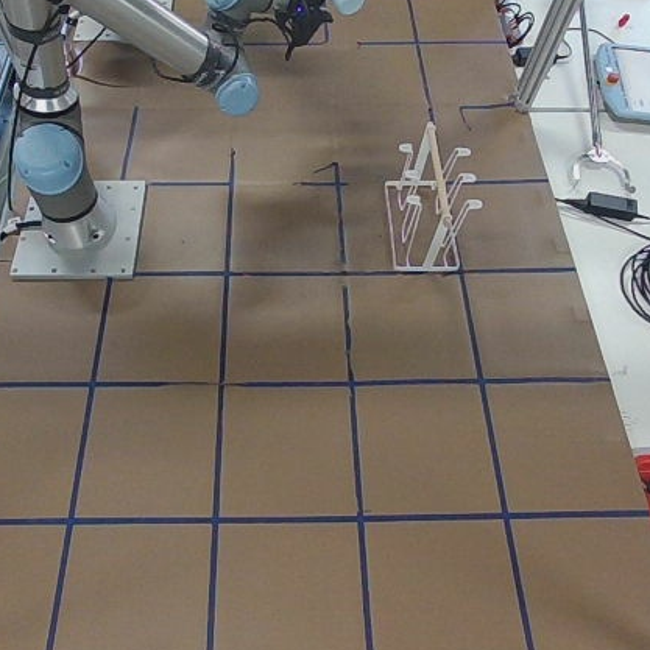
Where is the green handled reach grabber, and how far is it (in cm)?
(597, 153), 141.2 cm
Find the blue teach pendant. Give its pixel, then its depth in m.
(636, 84), 1.515 m
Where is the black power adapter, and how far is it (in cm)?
(605, 204), 133.2 cm
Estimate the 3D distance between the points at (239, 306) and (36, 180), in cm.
43.5
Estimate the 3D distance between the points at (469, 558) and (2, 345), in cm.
91.6
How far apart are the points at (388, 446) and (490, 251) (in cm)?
47.7
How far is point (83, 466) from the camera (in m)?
0.987
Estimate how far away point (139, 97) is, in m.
1.435
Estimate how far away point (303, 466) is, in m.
0.988
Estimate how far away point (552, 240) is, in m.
1.213
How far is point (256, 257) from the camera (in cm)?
119.9
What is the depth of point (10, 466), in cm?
98.9
